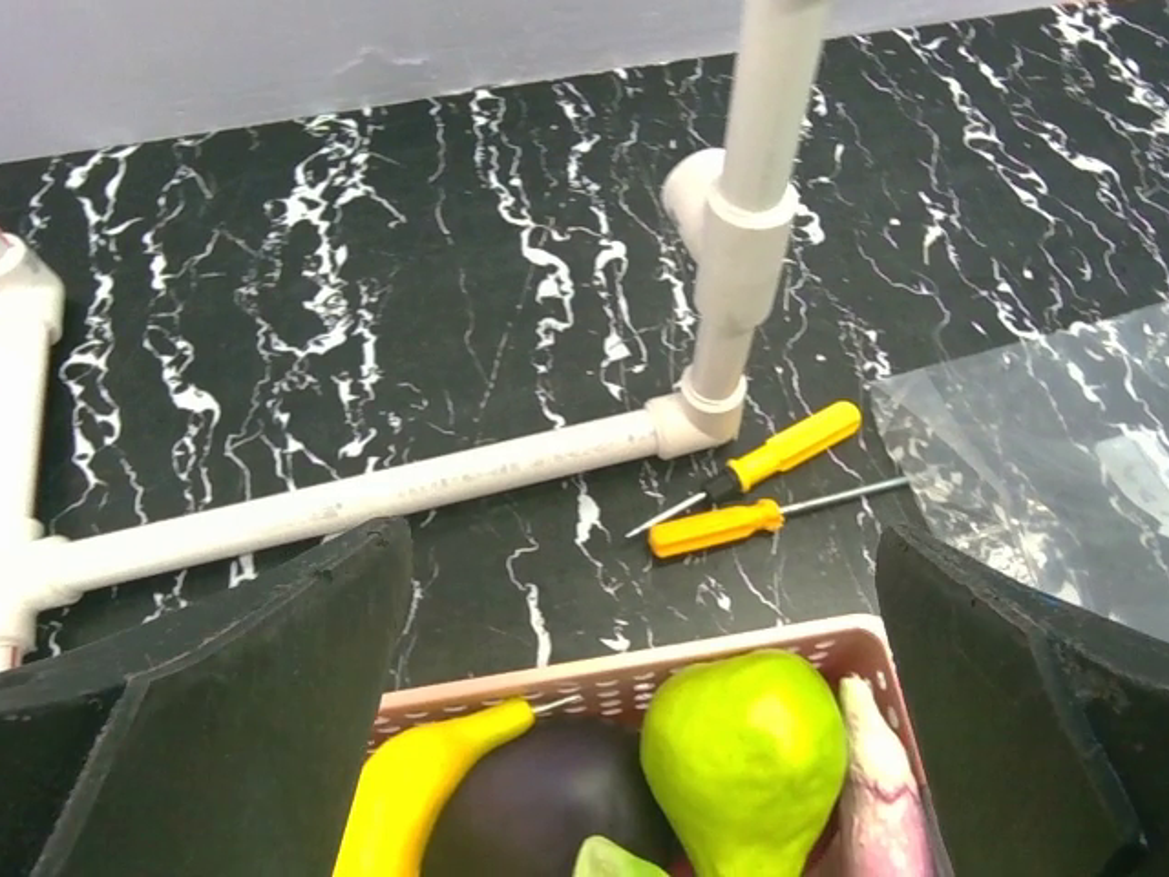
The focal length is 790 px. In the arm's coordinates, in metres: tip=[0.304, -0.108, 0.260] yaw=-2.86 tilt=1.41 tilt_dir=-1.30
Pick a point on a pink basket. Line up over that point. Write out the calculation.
Pink basket: pixel (841, 644)
Where the gripper would land: (636, 714)
Gap right in the picture ≈ 0.082 m
Gap up in the picture ≈ 0.030 m
Picture right, in the arm's axes = (cos(yaw), sin(yaw)) = (cos(-2.86), sin(-2.86)) = (-0.961, -0.278)
Picture up, in the arm's axes = (-sin(yaw), cos(yaw)) = (0.278, -0.961)
Move = gap right × picture right + gap up × picture up = 0.082 × (-0.961, -0.278) + 0.030 × (0.278, -0.961) = (-0.070, -0.052) m
Target = tip + move = (0.304, -0.108) + (-0.070, -0.052) = (0.234, -0.160) m
Distance to move = √((-0.070)² + (-0.052)²) = 0.087 m
Lined up already (within 0.02 m)? 0.087 ≥ 0.02, so no
